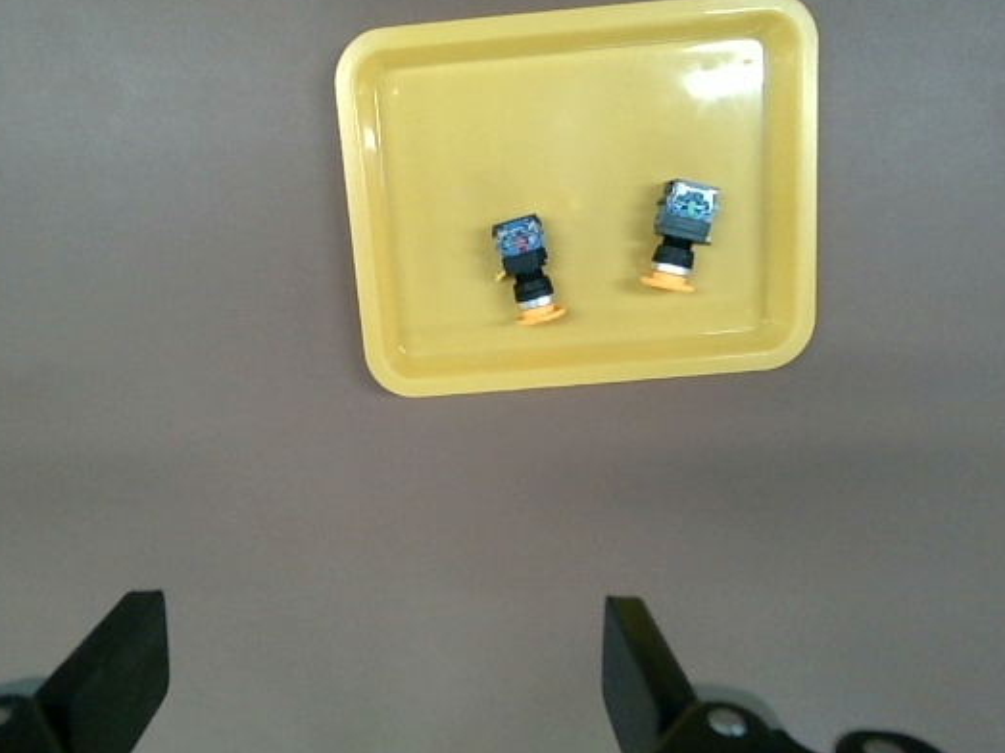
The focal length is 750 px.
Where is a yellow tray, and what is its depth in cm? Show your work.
Pixel: (562, 114)
Endpoints: (350, 218), (815, 175)
Span in pixels = sqrt((815 - 350)**2 + (218 - 175)**2) = 467 px
Physical span ~ 33.5 cm
Depth = focal length * physical span / span in pixels = 750 * 33.5 / 467 = 53.8 cm
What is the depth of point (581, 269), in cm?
56.7
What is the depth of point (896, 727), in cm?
62.8
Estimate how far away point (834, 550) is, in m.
0.600
